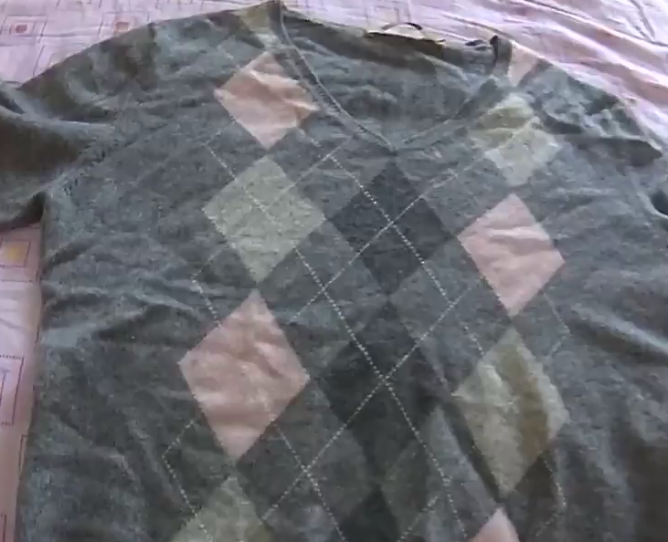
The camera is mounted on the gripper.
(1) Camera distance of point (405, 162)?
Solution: About 440mm
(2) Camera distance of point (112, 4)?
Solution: About 507mm
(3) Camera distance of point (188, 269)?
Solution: About 376mm
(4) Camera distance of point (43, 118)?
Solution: About 414mm
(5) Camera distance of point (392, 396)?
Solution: About 354mm
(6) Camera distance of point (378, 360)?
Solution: About 362mm
